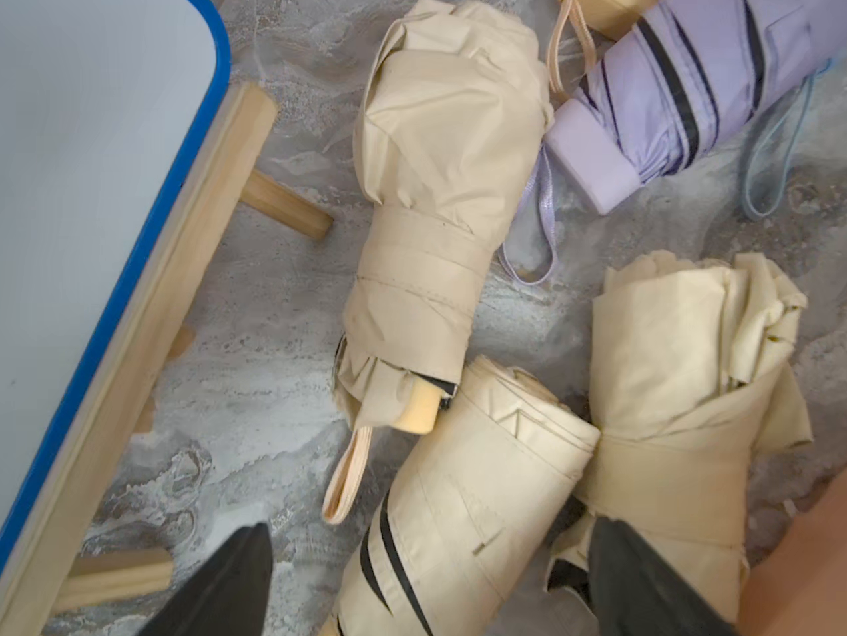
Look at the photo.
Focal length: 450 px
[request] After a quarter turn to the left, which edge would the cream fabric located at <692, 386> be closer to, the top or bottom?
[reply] top
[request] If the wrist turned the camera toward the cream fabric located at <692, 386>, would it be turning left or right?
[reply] right
